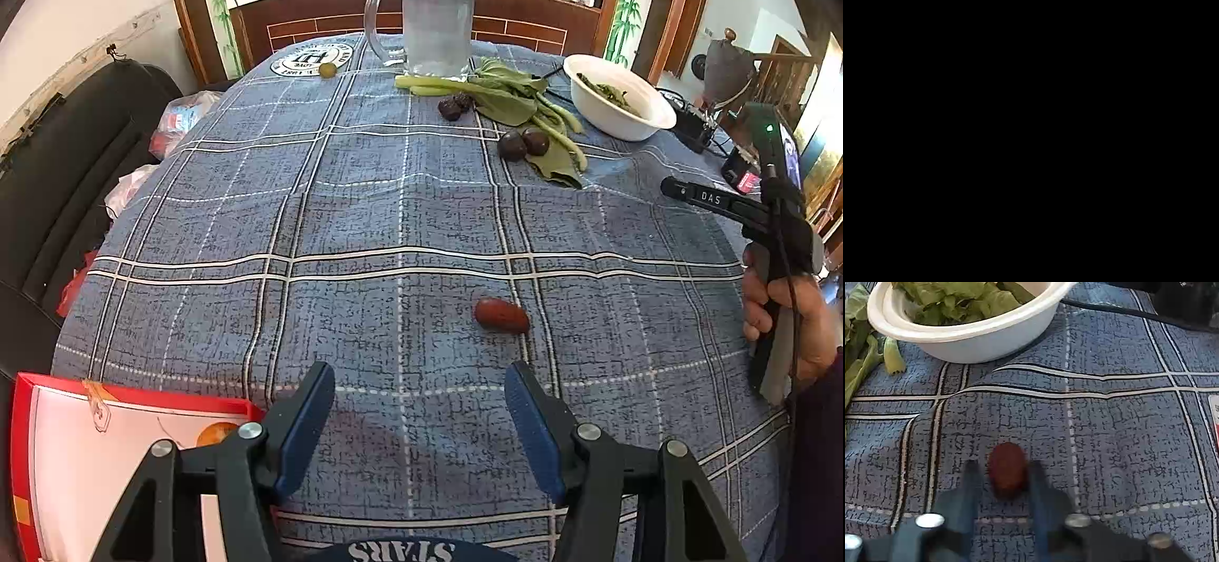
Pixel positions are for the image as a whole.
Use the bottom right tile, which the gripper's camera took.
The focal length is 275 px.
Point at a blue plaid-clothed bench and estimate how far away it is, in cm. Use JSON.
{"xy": [1118, 408], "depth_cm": 14.2}
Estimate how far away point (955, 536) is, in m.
0.073
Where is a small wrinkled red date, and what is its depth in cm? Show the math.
Pixel: (1007, 469)
Endpoints: (1006, 499), (1007, 441)
Apparent span = √((1007 − 1006)² + (499 − 441)²) = 58 px
Physical span ≈ 2.6 cm
Distance from the camera = focal length × physical span ÷ apparent span = 275 × 2.6 ÷ 58 = 12.3 cm
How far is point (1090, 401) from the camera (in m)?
0.148
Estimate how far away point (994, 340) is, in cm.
14.9
